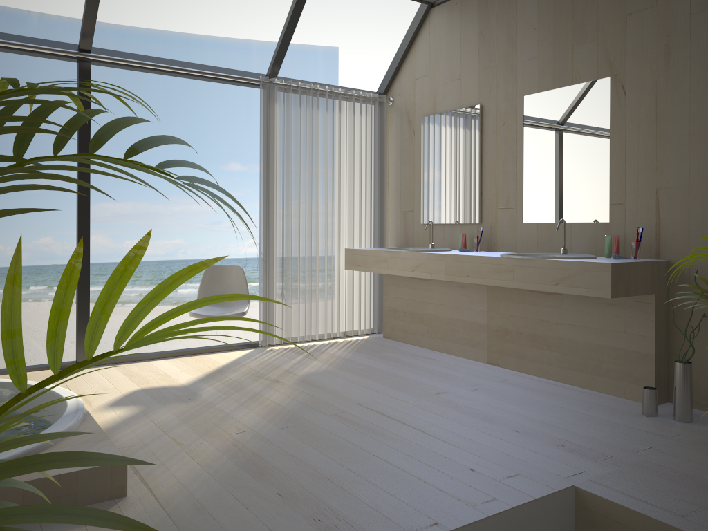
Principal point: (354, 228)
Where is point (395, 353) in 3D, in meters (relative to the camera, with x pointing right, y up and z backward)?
(0.31, -0.94, -4.59)

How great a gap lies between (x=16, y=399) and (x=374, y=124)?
486 centimetres

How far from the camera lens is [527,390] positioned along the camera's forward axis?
3.57 metres

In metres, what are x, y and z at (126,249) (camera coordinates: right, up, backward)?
(-5.20, -0.48, -13.97)

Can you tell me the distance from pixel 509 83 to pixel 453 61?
628 millimetres

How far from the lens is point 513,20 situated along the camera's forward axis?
424 centimetres

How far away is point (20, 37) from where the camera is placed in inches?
153

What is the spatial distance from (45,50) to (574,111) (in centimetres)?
334

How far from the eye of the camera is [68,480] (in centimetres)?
203

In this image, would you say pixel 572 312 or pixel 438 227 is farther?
pixel 438 227

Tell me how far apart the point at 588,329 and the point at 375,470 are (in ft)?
5.93

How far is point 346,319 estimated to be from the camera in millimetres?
5189

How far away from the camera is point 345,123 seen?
5.11 metres

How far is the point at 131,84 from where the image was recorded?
46.0ft

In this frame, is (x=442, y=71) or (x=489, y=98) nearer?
(x=489, y=98)

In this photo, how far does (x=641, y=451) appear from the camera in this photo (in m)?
2.60

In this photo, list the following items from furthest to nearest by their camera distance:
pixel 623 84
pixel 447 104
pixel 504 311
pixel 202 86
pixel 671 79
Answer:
pixel 202 86 → pixel 447 104 → pixel 504 311 → pixel 623 84 → pixel 671 79

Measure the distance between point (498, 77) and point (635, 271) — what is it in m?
1.81

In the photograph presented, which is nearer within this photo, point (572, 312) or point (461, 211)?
point (572, 312)

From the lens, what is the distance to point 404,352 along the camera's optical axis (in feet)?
15.2

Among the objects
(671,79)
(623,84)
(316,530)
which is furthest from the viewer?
(623,84)

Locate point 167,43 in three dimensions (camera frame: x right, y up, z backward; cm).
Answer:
(-436, 434, -1432)

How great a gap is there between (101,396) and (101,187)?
11.3 m
